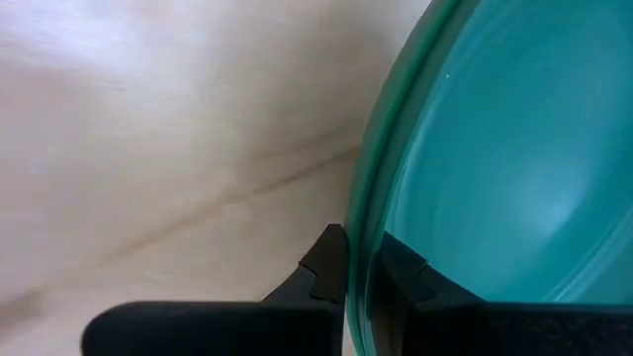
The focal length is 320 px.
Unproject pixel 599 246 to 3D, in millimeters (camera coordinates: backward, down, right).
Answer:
(-182, 38, 161)

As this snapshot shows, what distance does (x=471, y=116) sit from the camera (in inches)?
4.56

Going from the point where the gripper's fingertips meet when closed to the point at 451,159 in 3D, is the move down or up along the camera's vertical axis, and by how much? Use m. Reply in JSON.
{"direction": "up", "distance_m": 0.027}

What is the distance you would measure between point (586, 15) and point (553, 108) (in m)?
0.034

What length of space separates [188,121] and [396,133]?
6.3 cm

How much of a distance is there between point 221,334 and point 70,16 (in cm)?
8.5

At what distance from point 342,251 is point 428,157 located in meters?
0.055

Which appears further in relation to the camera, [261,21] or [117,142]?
[261,21]

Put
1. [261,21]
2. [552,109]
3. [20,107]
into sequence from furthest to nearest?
[552,109] > [261,21] > [20,107]

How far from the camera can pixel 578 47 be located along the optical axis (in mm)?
122

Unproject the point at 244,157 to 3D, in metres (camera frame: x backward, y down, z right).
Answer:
(-0.115, -0.008, -0.027)

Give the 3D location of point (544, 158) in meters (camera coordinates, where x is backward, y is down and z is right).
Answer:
(-0.141, -0.010, 0.100)

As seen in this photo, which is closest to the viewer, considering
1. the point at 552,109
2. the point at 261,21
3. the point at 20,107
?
the point at 20,107

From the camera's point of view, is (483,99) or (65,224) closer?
(65,224)

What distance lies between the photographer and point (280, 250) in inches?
5.30

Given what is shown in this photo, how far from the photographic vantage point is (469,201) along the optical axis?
0.132 metres

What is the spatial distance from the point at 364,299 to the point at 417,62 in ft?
0.199

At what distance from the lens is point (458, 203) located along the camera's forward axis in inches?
5.11

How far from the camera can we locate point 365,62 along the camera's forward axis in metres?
0.146

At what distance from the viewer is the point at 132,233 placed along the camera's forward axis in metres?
0.094

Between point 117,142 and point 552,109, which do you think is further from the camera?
point 552,109

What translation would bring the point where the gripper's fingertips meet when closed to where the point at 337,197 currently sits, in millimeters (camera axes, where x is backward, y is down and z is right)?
(-42, -11, -2)

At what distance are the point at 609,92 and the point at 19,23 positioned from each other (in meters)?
0.206

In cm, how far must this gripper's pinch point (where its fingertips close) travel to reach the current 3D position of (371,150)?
3.8

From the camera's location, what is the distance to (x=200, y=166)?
0.104m

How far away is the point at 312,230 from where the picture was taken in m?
0.145

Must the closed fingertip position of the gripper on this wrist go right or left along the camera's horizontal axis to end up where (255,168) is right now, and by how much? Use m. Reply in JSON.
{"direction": "left", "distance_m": 0.034}
